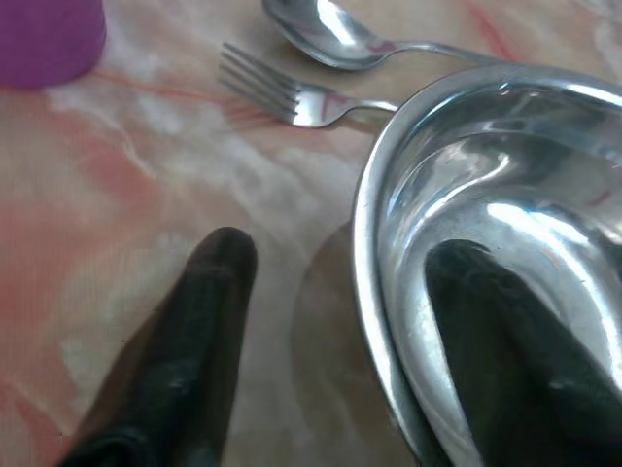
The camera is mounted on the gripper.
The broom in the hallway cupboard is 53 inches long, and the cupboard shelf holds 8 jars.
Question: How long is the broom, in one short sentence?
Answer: The broom is 53 inches long.

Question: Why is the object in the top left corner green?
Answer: It isn't green; the object in the top left corner is purple.

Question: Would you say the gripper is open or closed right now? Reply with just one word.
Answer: Open

Question: Of the bowl @ (505, 195) and point (574, 123), which sits deeper in the scene?
Answer: the bowl @ (505, 195)

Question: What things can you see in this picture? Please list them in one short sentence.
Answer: I can see a metal bowl, a fork, a spoon, part of a purple object and two dark gripper fingers on a marbled surface.

Question: Which lies at a shorter distance from the camera: point (271, 409) or point (260, 165)?
Answer: point (271, 409)

